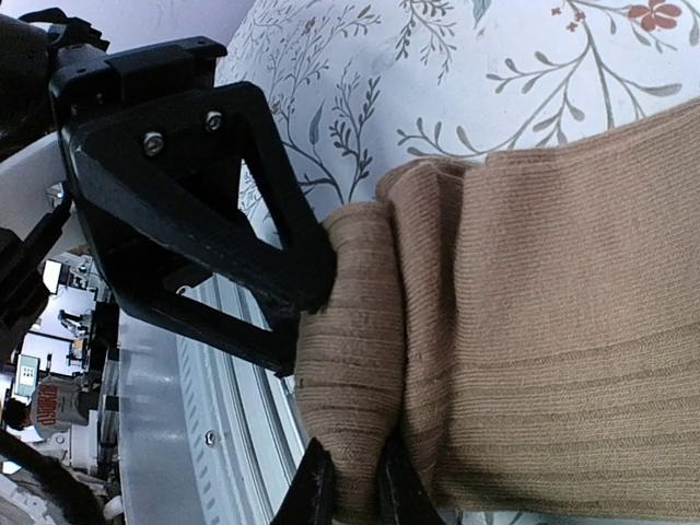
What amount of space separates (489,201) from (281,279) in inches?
2.07

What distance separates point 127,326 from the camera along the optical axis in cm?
58.6

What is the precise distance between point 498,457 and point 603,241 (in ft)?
0.174

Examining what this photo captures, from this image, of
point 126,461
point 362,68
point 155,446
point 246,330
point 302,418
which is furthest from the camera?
point 126,461

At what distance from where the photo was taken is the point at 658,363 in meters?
0.053

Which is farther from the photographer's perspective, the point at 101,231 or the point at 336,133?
the point at 336,133

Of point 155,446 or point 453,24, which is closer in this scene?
point 453,24

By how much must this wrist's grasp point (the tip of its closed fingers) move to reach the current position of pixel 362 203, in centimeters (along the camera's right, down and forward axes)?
(0.2, -6.8, 0.7)

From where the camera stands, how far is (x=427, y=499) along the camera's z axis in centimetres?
6.2

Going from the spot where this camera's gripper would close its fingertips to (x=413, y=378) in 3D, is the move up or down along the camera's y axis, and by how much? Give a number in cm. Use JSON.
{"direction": "up", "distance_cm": 2.4}

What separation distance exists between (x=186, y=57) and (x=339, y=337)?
97 millimetres

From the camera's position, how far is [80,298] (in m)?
3.238

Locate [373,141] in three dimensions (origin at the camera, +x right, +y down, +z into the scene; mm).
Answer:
(9, -48, 146)

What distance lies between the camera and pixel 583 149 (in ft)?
0.238

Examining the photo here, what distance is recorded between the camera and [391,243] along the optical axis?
97 millimetres

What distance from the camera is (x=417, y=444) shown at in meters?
0.081

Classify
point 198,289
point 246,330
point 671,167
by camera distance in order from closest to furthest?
point 671,167 → point 246,330 → point 198,289

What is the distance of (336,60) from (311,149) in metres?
0.059

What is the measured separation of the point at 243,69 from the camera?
370 mm

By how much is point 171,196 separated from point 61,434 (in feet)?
3.257

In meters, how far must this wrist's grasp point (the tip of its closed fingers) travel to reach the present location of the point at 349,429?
0.021

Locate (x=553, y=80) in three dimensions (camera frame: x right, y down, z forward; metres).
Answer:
(0.058, -0.052, 0.088)

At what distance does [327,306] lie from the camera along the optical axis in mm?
93

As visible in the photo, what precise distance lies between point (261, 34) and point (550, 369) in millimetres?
430

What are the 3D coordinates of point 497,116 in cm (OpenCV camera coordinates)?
(4.4, -4.4, 10.2)

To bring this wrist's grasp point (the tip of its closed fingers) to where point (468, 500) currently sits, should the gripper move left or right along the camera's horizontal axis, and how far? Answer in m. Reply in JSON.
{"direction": "right", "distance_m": 0.027}

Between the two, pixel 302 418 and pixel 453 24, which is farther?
pixel 453 24
